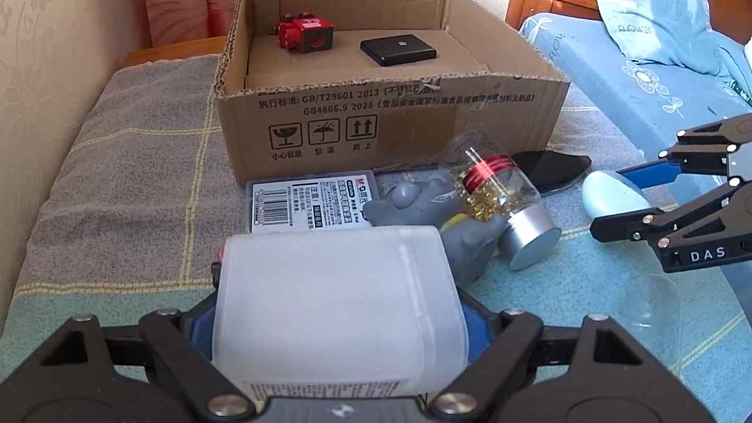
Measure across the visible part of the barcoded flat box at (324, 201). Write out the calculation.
Actual size ≈ 8.0 cm
Endpoints: (249, 208), (372, 198)
Size in pixels = √((372 - 249)² + (208 - 198)²) = 123 px
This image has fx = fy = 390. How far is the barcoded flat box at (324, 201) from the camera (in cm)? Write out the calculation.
Distance = focal length · actual size / size in pixels = 390 · 8.0 / 123 = 25.4 cm
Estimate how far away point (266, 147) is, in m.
0.242
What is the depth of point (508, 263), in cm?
21.3
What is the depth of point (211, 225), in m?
0.243
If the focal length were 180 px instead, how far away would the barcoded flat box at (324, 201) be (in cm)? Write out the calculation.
Distance = focal length · actual size / size in pixels = 180 · 8.0 / 123 = 11.7 cm
